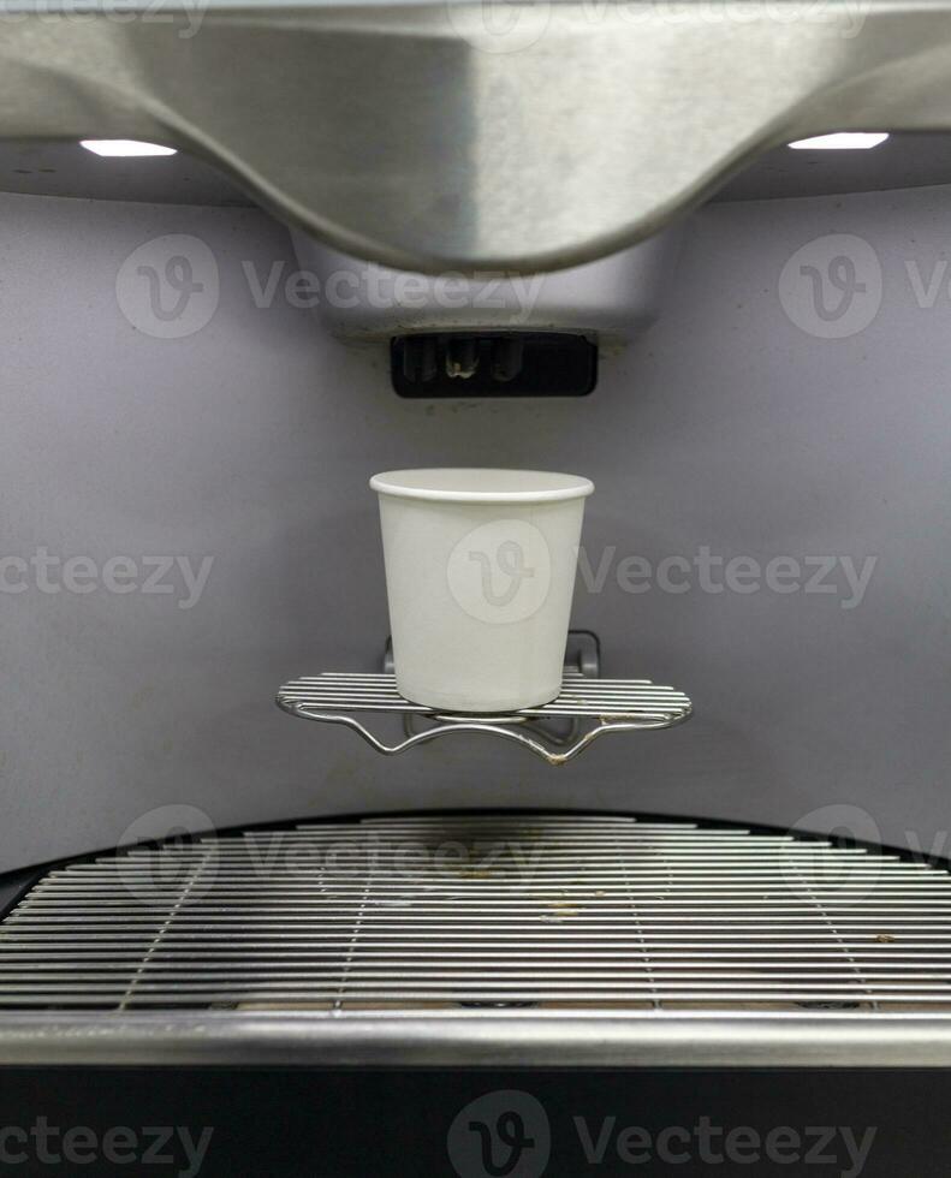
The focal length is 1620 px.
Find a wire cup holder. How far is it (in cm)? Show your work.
Pixel: (518, 727)
Opposite edges: (280, 706), (691, 713)
Apparent span = sqrt((691 - 280)^2 + (713 - 706)^2) = 411 px
Real span: about 12.7 cm
Distance = focal length * real span / apparent span = 1620 * 12.7 / 411 = 50.1 cm
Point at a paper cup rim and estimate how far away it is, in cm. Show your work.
Pixel: (481, 486)
Opposite edges: (370, 483), (592, 488)
Apparent span = sqrt((592 - 370)^2 + (488 - 483)^2) = 222 px
Real span: about 6.7 cm
Distance = focal length * real span / apparent span = 1620 * 6.7 / 222 = 48.9 cm
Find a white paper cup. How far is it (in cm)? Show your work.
Pixel: (479, 582)
Opposite edges: (479, 712), (481, 471)
Apparent span = sqrt((481 - 479)^2 + (712 - 471)^2) = 241 px
Real span: about 6.8 cm
Distance = focal length * real span / apparent span = 1620 * 6.8 / 241 = 45.7 cm
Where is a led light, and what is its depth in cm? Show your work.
Pixel: (842, 141)
Opposite edges: (790, 146), (887, 137)
Apparent span = sqrt((887 - 790)^2 + (146 - 137)^2) = 97 px
Real span: about 2.6 cm
Distance = focal length * real span / apparent span = 1620 * 2.6 / 97 = 43.4 cm
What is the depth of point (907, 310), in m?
0.515
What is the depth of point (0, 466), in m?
0.526
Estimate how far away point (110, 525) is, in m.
0.530
